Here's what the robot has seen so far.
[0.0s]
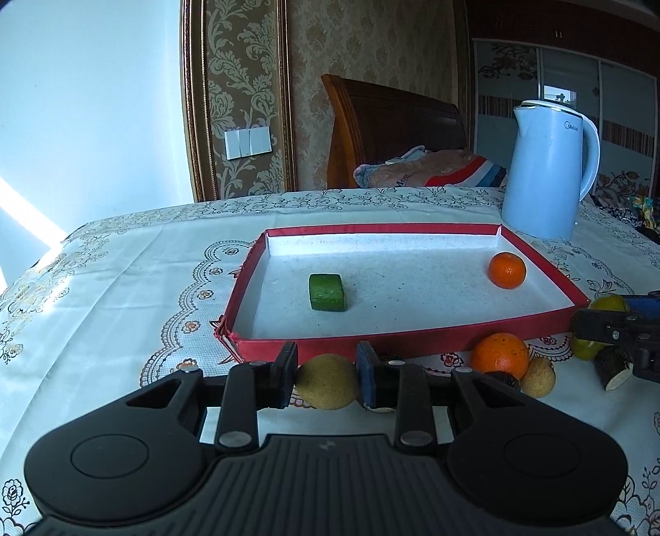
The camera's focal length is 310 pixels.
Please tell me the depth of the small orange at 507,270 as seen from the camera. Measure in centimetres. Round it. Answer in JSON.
{"answer_cm": 28}

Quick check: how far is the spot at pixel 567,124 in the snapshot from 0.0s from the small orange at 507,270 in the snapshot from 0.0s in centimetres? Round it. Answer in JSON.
{"answer_cm": 31}

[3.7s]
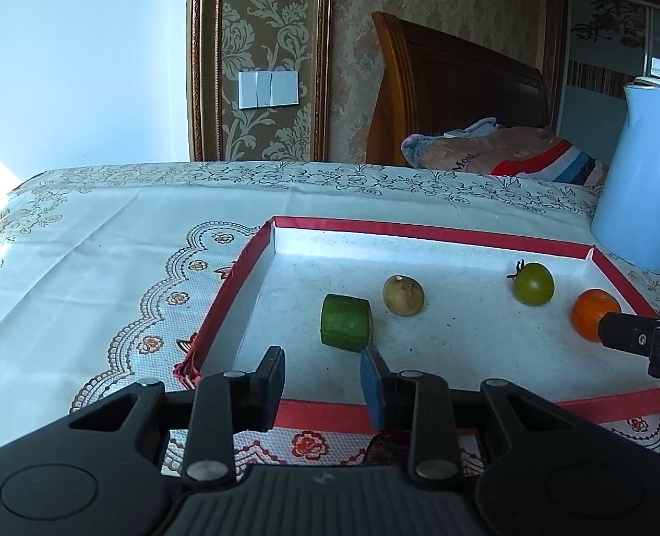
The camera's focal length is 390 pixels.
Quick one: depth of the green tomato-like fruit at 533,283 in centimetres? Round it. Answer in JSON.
{"answer_cm": 27}

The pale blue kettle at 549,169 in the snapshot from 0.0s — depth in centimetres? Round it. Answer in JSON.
{"answer_cm": 39}

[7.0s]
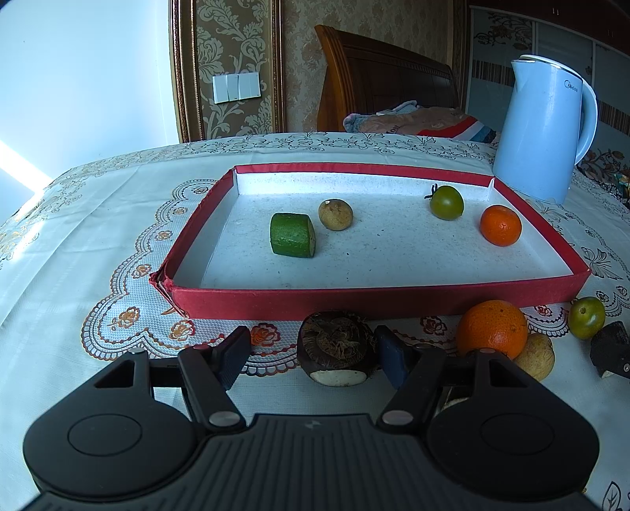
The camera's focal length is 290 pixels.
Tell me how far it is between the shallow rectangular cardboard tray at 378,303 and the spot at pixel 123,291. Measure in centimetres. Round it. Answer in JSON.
{"answer_cm": 19}

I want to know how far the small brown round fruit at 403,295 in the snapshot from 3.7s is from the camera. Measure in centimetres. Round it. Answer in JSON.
{"answer_cm": 26}

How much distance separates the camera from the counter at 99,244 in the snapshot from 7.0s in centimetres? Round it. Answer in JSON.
{"answer_cm": 24}

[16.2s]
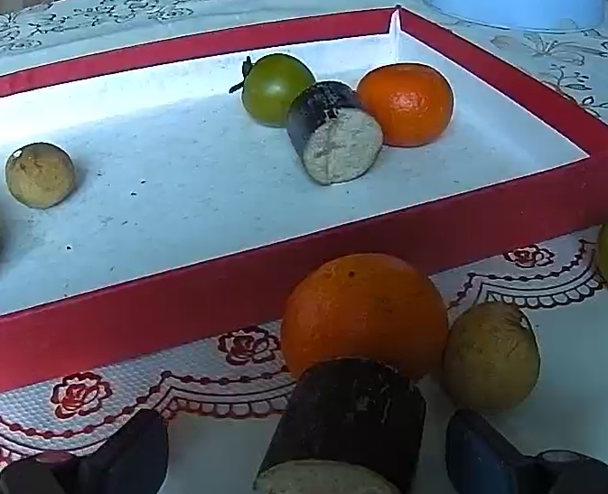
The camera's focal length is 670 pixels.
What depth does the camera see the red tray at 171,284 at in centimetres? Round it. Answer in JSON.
{"answer_cm": 18}

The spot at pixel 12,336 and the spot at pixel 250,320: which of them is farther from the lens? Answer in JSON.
{"answer": "spot at pixel 250,320"}

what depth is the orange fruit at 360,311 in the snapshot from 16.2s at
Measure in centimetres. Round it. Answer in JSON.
{"answer_cm": 16}

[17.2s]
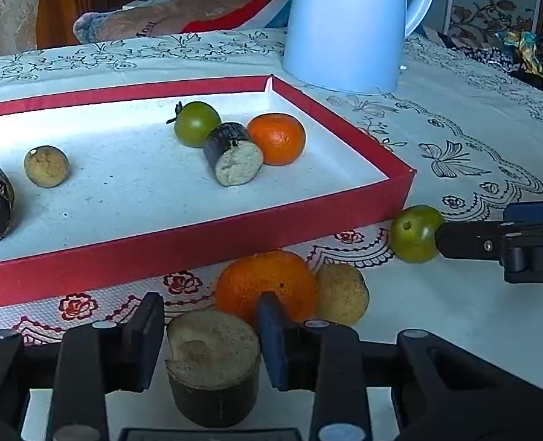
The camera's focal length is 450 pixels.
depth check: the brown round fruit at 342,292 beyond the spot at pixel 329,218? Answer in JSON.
{"answer": false}

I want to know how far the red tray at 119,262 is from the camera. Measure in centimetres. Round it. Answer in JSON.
{"answer_cm": 20}

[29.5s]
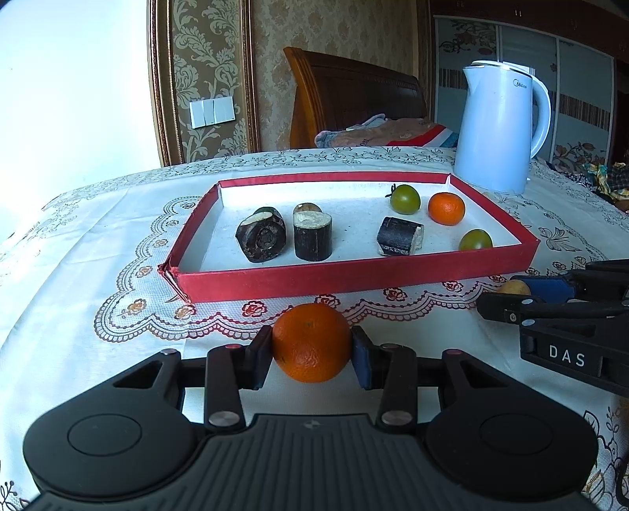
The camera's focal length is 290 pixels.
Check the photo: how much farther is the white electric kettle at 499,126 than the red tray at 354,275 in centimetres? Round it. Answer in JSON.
{"answer_cm": 18}

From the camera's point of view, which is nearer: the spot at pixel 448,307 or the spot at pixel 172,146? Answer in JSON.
{"answer": "spot at pixel 448,307"}

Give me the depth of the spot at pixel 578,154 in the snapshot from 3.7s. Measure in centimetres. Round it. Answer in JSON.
{"answer_cm": 164}

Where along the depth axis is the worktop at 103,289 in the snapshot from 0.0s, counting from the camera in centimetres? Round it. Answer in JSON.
{"answer_cm": 31}

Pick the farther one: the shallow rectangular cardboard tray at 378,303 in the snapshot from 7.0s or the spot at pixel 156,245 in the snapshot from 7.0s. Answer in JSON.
{"answer": "spot at pixel 156,245 in the snapshot from 7.0s"}

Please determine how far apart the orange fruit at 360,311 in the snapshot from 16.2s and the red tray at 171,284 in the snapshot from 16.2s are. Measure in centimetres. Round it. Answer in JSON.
{"answer_cm": 5}

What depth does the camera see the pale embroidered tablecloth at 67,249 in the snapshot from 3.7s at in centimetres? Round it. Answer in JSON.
{"answer_cm": 33}

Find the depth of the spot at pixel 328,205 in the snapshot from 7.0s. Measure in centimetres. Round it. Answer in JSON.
{"answer_cm": 25}

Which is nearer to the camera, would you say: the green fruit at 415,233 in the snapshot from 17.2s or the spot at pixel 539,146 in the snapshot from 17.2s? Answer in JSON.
{"answer": "green fruit at 415,233 in the snapshot from 17.2s"}

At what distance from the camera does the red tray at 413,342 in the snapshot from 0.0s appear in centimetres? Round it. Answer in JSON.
{"answer_cm": 21}

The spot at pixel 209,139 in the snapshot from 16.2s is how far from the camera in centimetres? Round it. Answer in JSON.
{"answer_cm": 31}

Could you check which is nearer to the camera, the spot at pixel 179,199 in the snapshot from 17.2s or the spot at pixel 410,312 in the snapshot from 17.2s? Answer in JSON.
{"answer": "spot at pixel 410,312 in the snapshot from 17.2s"}

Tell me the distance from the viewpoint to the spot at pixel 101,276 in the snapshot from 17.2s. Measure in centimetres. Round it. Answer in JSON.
{"answer_cm": 20}

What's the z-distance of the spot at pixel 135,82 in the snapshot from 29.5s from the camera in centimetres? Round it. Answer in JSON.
{"answer_cm": 61}

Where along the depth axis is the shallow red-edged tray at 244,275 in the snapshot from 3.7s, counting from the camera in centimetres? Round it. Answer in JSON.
{"answer_cm": 27}

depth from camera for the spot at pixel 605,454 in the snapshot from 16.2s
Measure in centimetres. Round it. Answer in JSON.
{"answer_cm": 16}

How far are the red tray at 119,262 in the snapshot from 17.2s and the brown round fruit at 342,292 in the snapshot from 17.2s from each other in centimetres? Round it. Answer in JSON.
{"answer_cm": 10}

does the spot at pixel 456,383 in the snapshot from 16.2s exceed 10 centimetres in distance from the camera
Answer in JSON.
{"answer": true}

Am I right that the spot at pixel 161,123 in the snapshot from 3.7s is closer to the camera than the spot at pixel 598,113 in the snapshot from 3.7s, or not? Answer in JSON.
{"answer": true}

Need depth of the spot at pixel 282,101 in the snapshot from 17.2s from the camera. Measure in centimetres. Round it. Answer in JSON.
{"answer_cm": 39}

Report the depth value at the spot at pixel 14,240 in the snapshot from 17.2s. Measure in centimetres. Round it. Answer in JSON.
{"answer_cm": 22}

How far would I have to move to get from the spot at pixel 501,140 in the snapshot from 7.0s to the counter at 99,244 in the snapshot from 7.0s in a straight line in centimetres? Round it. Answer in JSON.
{"answer_cm": 59}

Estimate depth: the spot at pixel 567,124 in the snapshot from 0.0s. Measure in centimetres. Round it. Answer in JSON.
{"answer_cm": 33}

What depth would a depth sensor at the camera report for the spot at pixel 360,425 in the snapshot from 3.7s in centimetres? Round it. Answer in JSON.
{"answer_cm": 18}

